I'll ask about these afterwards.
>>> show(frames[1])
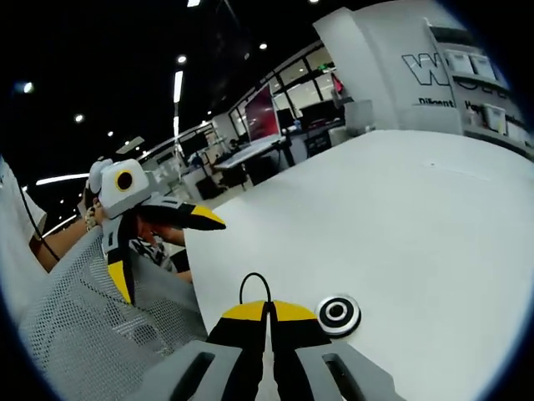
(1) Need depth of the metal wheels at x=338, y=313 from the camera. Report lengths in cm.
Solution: The camera is separated from the metal wheels at x=338, y=313 by 12.9 cm.
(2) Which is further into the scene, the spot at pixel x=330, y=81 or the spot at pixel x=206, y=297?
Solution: Out of the spot at pixel x=330, y=81 and the spot at pixel x=206, y=297, the one further from the camera is the spot at pixel x=330, y=81.
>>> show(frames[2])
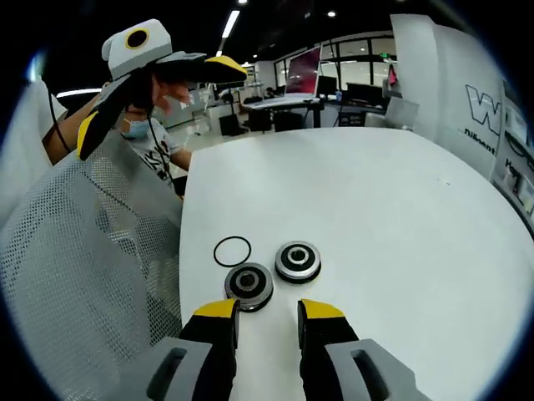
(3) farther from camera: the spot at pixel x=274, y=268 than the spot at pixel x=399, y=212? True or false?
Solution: False.
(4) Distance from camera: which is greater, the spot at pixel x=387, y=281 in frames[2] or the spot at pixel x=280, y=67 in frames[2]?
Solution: Ranking the spot at pixel x=387, y=281 in frames[2] and the spot at pixel x=280, y=67 in frames[2] by depth, the farther comes out as the spot at pixel x=280, y=67 in frames[2].
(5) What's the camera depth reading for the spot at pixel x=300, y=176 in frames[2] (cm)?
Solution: The camera sees the spot at pixel x=300, y=176 in frames[2] at a depth of 31.1 cm.
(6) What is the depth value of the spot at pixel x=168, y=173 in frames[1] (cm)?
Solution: The camera is separated from the spot at pixel x=168, y=173 in frames[1] by 444.6 cm.
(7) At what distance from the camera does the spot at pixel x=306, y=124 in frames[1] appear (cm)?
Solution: The camera is separated from the spot at pixel x=306, y=124 in frames[1] by 219.8 cm.
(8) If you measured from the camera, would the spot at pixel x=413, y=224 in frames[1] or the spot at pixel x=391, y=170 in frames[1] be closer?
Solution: Depth-wise, of the spot at pixel x=413, y=224 in frames[1] and the spot at pixel x=391, y=170 in frames[1], the nearer is the spot at pixel x=413, y=224 in frames[1].
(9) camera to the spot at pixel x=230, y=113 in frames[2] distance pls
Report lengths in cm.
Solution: The spot at pixel x=230, y=113 in frames[2] is at a depth of 309.5 cm.
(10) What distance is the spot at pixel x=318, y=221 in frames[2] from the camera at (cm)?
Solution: In camera coordinates, the spot at pixel x=318, y=221 in frames[2] has a depth of 21.7 cm.
